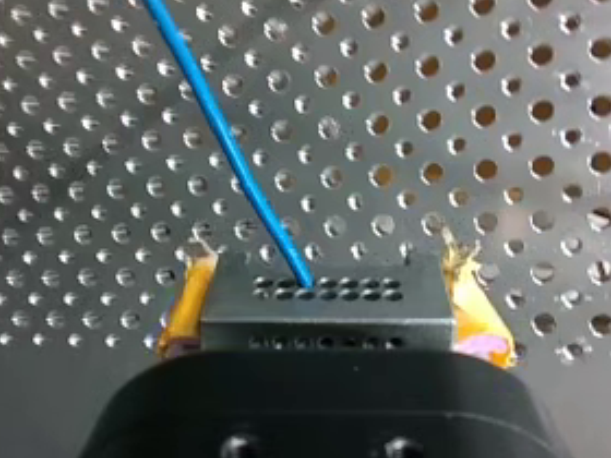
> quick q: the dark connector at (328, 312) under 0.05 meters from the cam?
No.
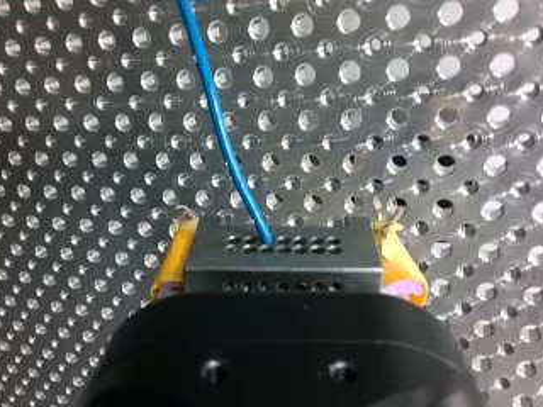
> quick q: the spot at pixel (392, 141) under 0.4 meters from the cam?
Yes.
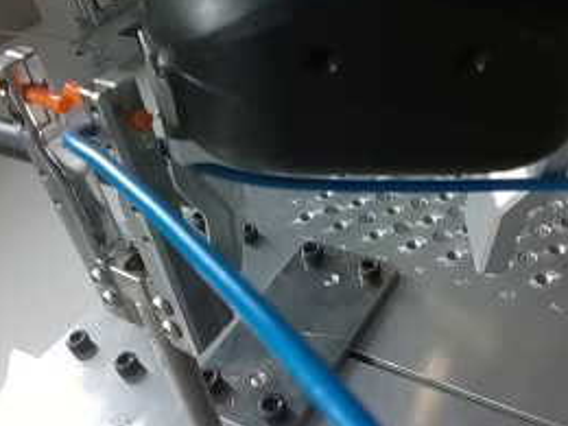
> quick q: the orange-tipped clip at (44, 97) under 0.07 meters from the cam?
No.
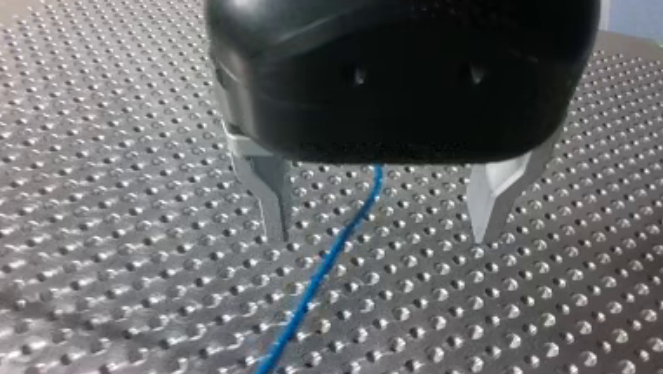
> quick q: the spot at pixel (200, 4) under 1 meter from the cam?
Yes.
